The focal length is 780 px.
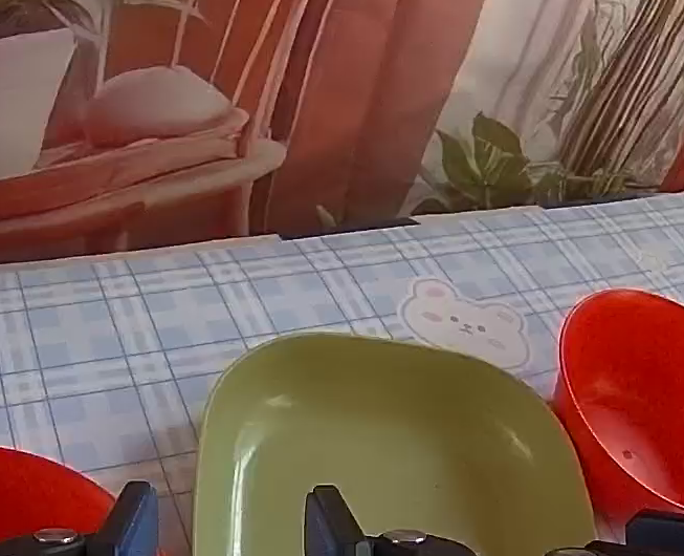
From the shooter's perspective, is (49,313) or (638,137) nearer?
(49,313)

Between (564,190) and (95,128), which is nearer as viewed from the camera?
(95,128)

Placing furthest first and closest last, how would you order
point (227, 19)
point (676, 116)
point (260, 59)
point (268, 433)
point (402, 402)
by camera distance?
point (676, 116) > point (260, 59) > point (227, 19) > point (402, 402) > point (268, 433)

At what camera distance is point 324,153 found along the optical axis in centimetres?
53.6

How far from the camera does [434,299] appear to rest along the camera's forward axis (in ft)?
1.278

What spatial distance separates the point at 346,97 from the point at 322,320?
0.201 m

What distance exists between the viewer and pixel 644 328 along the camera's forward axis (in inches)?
13.85

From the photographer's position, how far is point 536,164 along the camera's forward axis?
0.637 m

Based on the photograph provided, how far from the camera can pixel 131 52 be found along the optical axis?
398 millimetres

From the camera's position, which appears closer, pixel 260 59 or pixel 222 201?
pixel 260 59

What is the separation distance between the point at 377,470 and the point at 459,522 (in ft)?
0.127

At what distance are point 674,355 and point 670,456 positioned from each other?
4.8cm

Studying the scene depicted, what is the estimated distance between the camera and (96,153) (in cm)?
42.8

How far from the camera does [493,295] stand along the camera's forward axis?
40.3 cm

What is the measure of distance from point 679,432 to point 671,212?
0.739 ft

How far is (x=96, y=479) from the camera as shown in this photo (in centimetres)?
26.7

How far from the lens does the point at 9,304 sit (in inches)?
12.47

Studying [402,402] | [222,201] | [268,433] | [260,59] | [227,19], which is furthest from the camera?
[222,201]

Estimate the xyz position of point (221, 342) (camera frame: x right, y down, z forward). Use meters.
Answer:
(-0.051, 0.028, 0.333)

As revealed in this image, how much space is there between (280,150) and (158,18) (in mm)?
146

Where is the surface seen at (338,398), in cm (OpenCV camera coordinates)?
(-0.1, 4.6, 30.2)

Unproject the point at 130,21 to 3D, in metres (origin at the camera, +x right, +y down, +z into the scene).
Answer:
(-0.107, -0.134, 0.382)

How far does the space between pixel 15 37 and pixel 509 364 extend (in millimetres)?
289
